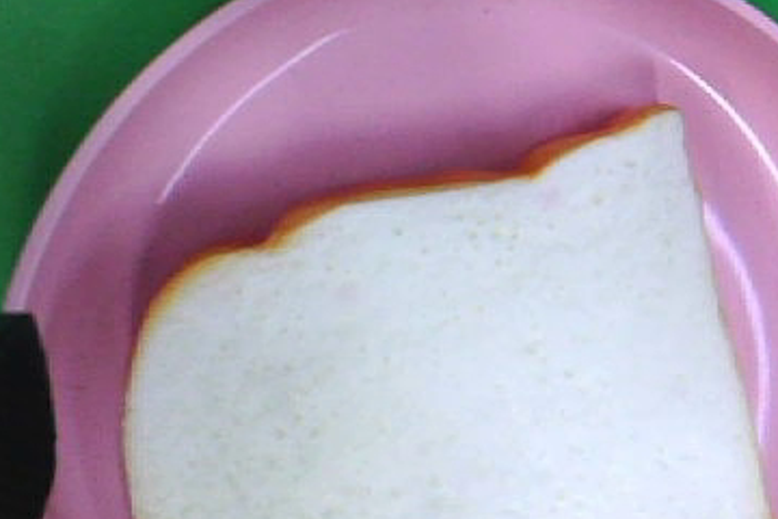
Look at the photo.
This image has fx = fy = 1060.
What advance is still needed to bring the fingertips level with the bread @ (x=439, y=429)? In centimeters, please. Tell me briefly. To be level with the bread @ (x=439, y=429), the gripper must still advance 7.7 centimeters.
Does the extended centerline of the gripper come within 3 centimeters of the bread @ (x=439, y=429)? No
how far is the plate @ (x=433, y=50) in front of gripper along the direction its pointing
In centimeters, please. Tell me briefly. The approach depth from the fingertips to the plate @ (x=433, y=50) is about 12.7 centimeters.
